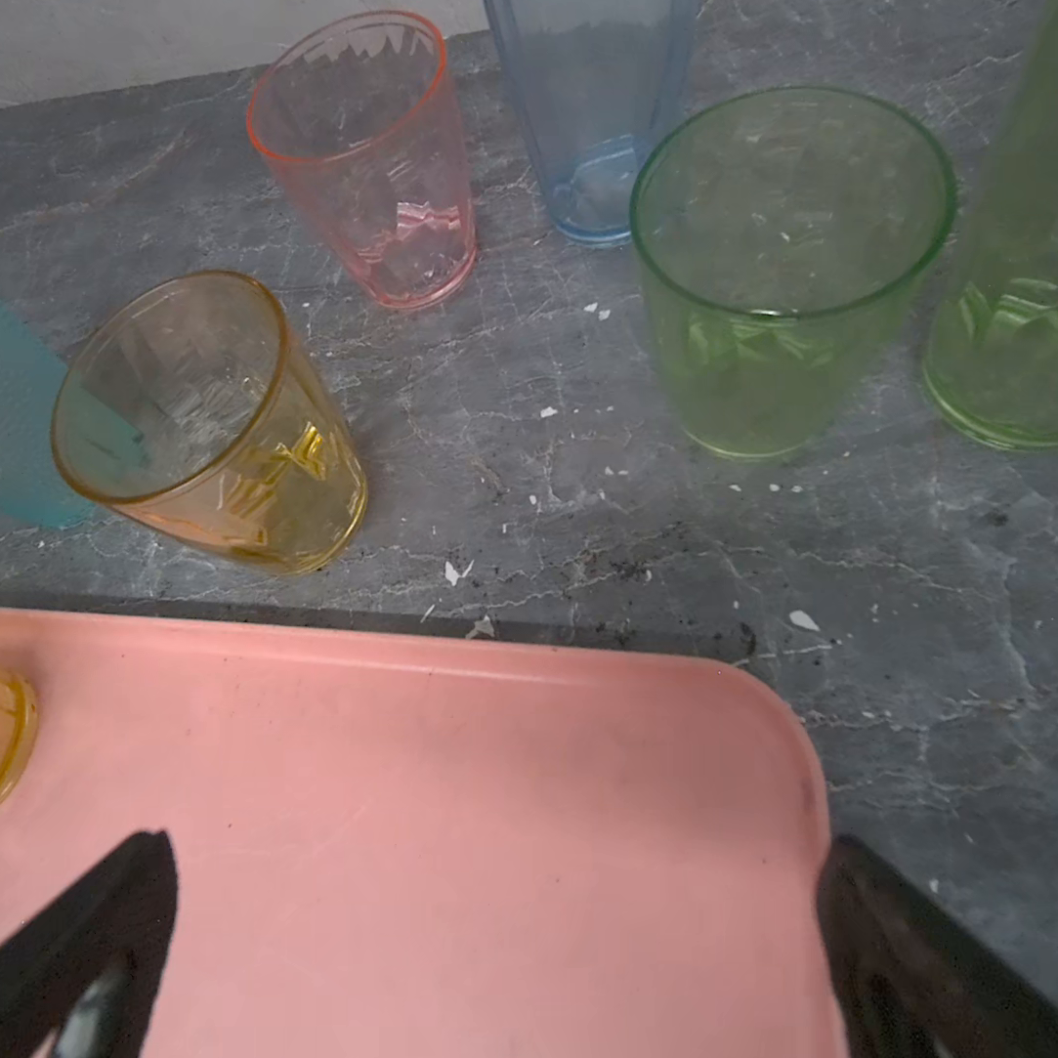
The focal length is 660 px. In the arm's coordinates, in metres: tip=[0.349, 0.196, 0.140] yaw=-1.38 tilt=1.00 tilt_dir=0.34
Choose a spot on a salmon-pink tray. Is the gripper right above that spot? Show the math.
Salmon-pink tray: pixel (499, 847)
Spot straight below the gripper: (583, 872)
Offset right in the picture: about -0.026 m
Offset up in the picture: about 0.007 m
Picture right, in the arm's axes = (cos(yaw), sin(yaw)) = (cos(-1.38), sin(-1.38)) = (0.190, -0.982)
Picture up, in the arm's axes = (-sin(yaw), cos(yaw)) = (0.982, 0.190)
Move = offset right * picture right + offset up * picture up = -0.026 * (0.190, -0.982) + 0.007 * (0.982, 0.190) = (0.002, 0.027) m
New position = tip + move = (0.349, 0.196) + (0.002, 0.027) = (0.351, 0.223) m
Length of the move = sqrt(0.002^2 + 0.027^2) = 0.027 m
Lined up (within 0.02 m)? 0.027 >= 0.02, so no
